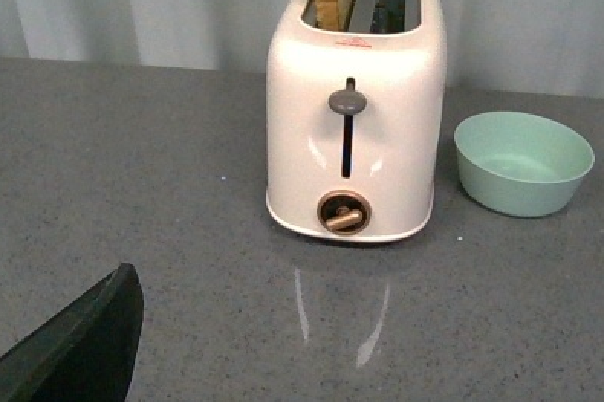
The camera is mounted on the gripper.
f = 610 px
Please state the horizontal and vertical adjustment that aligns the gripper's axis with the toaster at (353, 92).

Move the gripper 1.0 cm right and 8.7 cm down.

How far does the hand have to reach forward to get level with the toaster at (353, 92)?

28.0 cm ahead.

